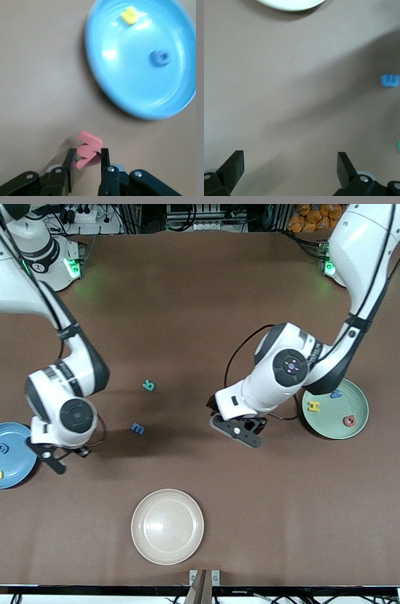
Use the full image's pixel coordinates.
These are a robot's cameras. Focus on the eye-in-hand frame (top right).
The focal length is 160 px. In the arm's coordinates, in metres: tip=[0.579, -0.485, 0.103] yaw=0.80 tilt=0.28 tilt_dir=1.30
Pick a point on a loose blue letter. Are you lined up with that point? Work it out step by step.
Loose blue letter: pixel (390, 80)
Going straight down, the gripper lands at: (279, 139)
Gap right in the image ≈ 0.226 m
Gap up in the image ≈ 0.105 m
Image right, in the arm's axes = (cos(yaw), sin(yaw)) = (cos(0.80), sin(0.80)) = (0.697, 0.717)
Image up, in the arm's axes = (-sin(yaw), cos(yaw)) = (-0.717, 0.697)
Move = gap right × image right + gap up × image up = 0.226 × (0.697, 0.717) + 0.105 × (-0.717, 0.697) = (0.082, 0.235) m
Target = tip + move = (0.579, -0.485) + (0.082, 0.235) = (0.661, -0.250) m
Distance to move = √(0.082² + 0.235²) = 0.249 m
Lined up (within 0.02 m)? 0.249 ≥ 0.02, so no
